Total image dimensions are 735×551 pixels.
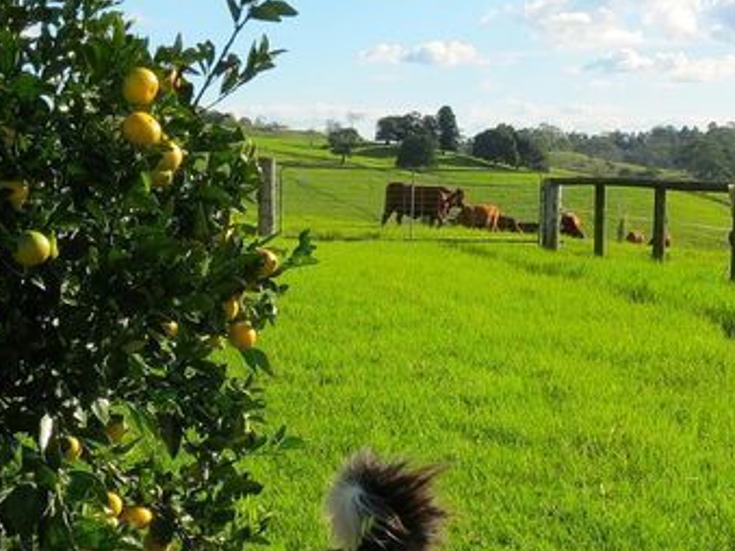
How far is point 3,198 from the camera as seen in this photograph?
11.5 ft

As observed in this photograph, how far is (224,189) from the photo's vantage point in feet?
12.6

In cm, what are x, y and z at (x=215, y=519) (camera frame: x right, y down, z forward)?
(-49, 80, 414)

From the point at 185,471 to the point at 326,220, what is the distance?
104ft

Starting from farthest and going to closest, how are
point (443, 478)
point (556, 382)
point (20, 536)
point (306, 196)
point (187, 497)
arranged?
point (306, 196)
point (556, 382)
point (443, 478)
point (187, 497)
point (20, 536)

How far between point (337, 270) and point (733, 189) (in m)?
5.48

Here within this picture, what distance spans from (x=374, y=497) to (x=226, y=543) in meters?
0.56

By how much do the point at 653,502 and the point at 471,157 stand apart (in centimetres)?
4915

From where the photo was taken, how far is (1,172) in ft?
11.5

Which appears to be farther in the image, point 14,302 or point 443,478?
point 443,478

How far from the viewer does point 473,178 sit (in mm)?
45299

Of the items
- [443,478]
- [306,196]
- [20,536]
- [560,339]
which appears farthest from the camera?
[306,196]

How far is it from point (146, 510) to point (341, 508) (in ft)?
2.39

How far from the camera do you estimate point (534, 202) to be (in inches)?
1726

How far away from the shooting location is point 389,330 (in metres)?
12.3

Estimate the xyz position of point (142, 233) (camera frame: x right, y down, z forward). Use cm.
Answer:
(-60, -11, 352)

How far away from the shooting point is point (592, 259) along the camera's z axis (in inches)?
748

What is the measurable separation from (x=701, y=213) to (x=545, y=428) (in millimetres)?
48214

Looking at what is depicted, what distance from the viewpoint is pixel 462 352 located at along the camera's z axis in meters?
11.2

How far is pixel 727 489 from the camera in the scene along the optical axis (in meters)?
7.09

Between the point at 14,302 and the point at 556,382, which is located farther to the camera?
the point at 556,382

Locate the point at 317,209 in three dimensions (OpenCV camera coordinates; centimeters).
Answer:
(-158, -212, 4244)
